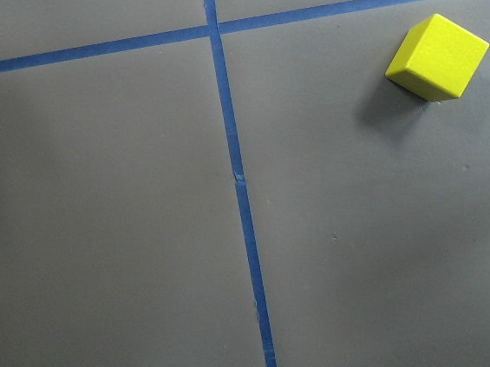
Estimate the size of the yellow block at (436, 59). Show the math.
Actual size ≈ 6.4 cm
Edge pixels: (416, 95), (457, 24)
Size in the image = √((457 − 416)² + (95 − 24)²) = 82 px
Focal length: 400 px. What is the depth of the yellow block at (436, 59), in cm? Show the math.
Distance = focal length × actual size / size in the image = 400 × 6.4 / 82 = 31.2 cm
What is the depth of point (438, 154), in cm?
36.6
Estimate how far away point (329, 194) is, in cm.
36.8
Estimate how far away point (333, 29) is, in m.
0.357
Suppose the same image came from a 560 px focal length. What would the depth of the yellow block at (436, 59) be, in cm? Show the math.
Distance = focal length × actual size / size in the image = 560 × 6.4 / 82 = 43.7 cm
